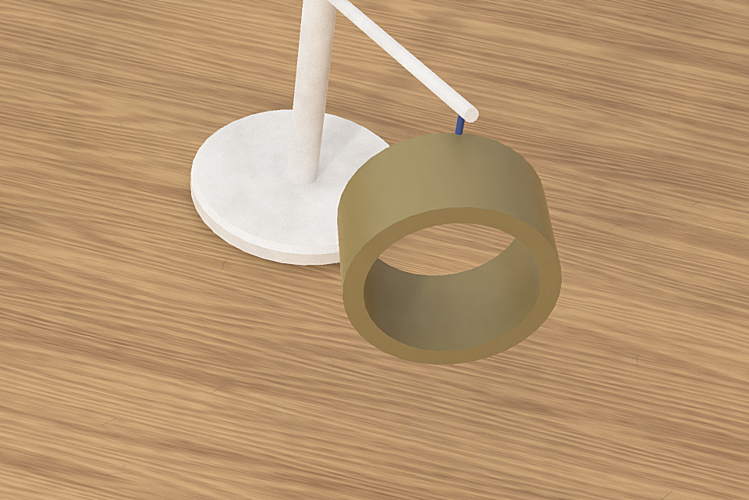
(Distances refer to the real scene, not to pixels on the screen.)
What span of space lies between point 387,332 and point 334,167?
231 millimetres

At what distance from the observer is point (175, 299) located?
0.84 meters

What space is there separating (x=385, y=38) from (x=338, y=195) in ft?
0.55

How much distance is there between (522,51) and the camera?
104.0 centimetres

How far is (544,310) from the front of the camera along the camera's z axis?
0.69 m

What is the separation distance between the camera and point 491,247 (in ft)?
2.94

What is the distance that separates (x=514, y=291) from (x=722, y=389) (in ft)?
0.59

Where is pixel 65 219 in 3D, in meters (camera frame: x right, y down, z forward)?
(-0.170, -0.017, 0.875)

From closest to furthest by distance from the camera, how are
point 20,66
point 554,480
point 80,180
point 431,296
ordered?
point 431,296 → point 554,480 → point 80,180 → point 20,66

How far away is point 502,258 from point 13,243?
11.12 inches

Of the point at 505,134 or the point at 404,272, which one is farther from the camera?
the point at 505,134

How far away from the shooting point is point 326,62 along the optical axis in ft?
2.77

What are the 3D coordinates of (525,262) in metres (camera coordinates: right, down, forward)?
(0.067, 0.006, 0.710)

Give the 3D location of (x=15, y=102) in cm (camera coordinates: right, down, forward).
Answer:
(-21.2, -8.7, 94.4)

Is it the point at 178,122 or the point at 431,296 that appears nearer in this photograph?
the point at 431,296

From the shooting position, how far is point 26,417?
0.77 meters

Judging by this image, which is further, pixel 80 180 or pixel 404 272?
pixel 80 180

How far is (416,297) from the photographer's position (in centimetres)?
72.7

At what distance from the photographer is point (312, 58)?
0.84 m

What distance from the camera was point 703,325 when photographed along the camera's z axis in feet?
2.85

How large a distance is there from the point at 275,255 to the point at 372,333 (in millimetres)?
179

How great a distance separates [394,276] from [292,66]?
0.30 m

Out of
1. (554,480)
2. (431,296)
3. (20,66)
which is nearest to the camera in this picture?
(431,296)
